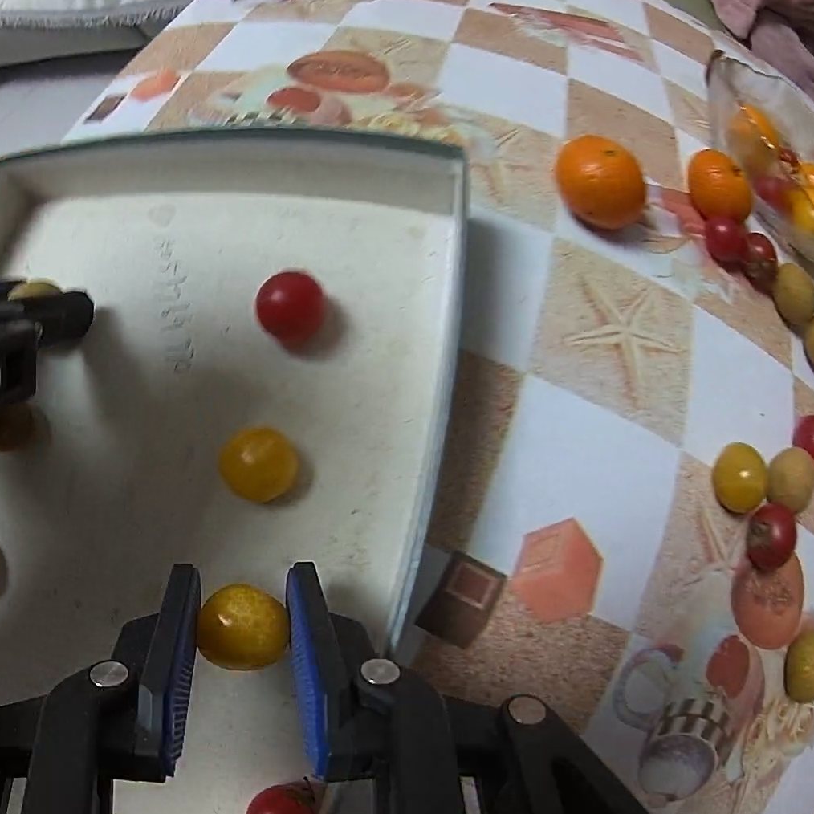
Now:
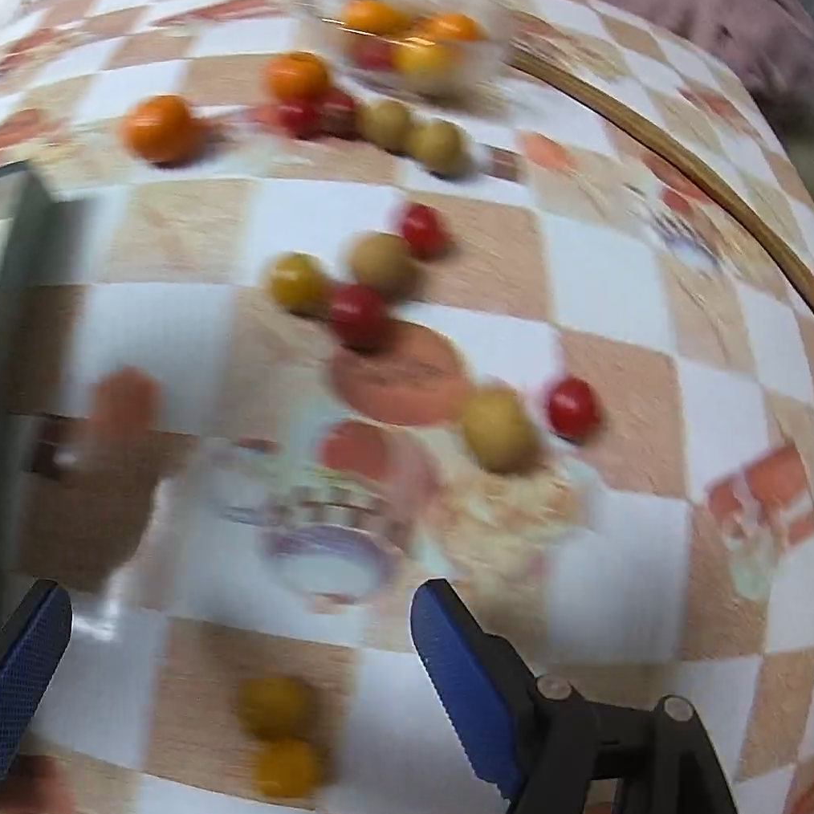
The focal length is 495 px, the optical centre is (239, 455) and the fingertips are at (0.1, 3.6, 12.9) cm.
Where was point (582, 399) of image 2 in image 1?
out of view
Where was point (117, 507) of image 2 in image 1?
[529, 696]
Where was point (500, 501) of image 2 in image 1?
[782, 720]
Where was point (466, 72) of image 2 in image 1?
out of view
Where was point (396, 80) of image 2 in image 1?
[783, 226]
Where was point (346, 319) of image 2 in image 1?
[773, 543]
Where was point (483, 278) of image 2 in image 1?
out of view
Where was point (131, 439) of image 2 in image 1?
[563, 620]
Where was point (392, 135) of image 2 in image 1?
[802, 313]
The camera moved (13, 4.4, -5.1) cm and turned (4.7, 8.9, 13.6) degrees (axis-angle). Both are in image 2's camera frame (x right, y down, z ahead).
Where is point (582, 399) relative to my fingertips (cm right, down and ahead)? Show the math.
Match in image 1: out of view, so can't triangulate
Depth by eye ≈ 13.8 cm
Right of the camera ≈ 11.6 cm
Down from the camera ≈ -1.9 cm
Offset = (right, down, depth) - fingertips = (11.6, -1.9, 13.8) - (0.1, 3.6, 12.9) = (11.5, -5.5, 0.9) cm
If I closed now, would that point be between the fingertips? no
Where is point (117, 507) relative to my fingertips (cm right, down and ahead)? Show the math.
Match in image 1: (529, 696)
Lens distortion: too large to triangulate
Depth by eye ≈ 17.7 cm
Right of the camera = (x - centre x) × depth / focal length = (117 - 239) × 17.7 / 495 = -4.4 cm
Down from the camera = (y - centre y) × depth / focal length = (507 - 455) × 17.7 / 495 = 1.9 cm
Offset = (right, down, depth) - fingertips = (-4.4, 1.9, 17.7) - (0.1, 3.6, 12.9) = (-4.5, -1.7, 4.8) cm
If I closed now, would that point be between the fingertips? no
